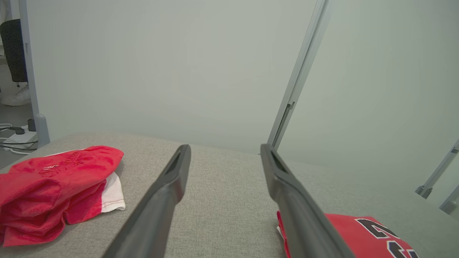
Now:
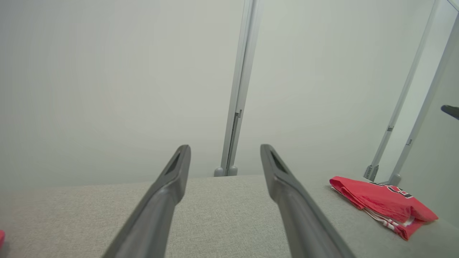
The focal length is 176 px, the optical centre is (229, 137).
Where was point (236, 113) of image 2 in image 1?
[289, 104]
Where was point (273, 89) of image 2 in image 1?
[331, 86]
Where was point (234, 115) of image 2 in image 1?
[286, 106]
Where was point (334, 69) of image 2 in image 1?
[402, 74]
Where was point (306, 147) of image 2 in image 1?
[353, 151]
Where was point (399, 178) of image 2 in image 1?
[454, 206]
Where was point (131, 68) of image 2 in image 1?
[207, 50]
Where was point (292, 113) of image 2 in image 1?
[345, 113]
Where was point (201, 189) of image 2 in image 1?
[253, 158]
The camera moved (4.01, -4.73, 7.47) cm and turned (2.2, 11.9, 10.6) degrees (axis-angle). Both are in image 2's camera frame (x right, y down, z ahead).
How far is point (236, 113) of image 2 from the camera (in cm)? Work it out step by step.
Same point in image 1: (289, 104)
Lens distortion: small
Without the rotation = (289, 104) rotated by (-2.2, -11.9, -10.6) degrees = (244, 106)
Disparity in x = 244 - 236 = 8 px, too small to triangulate
Depth ≈ 73.9 cm
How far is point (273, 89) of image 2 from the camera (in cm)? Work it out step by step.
Same point in image 1: (331, 86)
Lens distortion: small
Without the rotation = (331, 86) rotated by (-2.2, -11.9, -10.6) degrees = (277, 84)
Disparity in y = 84 - 89 = -5 px, too small to triangulate
Depth ≈ 75.4 cm
